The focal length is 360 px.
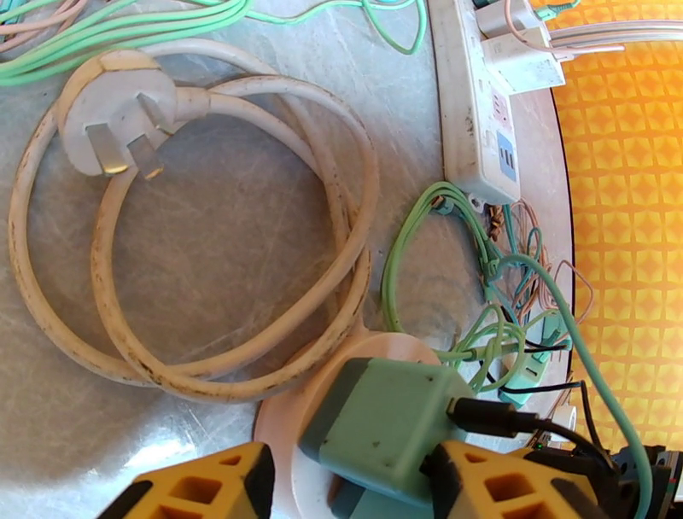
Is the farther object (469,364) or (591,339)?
(591,339)

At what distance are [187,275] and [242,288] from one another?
23 mm

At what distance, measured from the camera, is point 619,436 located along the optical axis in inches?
20.65

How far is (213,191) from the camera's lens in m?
0.121

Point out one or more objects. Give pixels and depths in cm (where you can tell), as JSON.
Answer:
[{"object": "round white socket", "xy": [277, 428], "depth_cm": 12.1}, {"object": "grimy white cable coil", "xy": [367, 189]}, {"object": "white power strip", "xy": [474, 112], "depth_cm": 20.7}, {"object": "mint-green plug", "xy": [380, 423], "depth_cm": 9.7}]

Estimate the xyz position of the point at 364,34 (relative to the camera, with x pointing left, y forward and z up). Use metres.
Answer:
(-0.012, 0.175, 0.140)

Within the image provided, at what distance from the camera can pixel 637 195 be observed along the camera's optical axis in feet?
1.670

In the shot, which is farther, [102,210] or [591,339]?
[591,339]

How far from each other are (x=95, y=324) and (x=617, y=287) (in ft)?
2.552

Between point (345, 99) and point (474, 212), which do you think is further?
point (474, 212)

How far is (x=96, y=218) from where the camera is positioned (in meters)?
0.089

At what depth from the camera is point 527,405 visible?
0.387 m

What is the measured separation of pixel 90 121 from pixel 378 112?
0.494 ft

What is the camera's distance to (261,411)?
0.132 meters

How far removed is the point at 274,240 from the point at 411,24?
196mm

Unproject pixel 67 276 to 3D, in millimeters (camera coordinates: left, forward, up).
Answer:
(86, 85, -1)

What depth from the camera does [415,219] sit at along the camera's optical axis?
198 mm

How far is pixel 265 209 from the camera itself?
13.7 cm
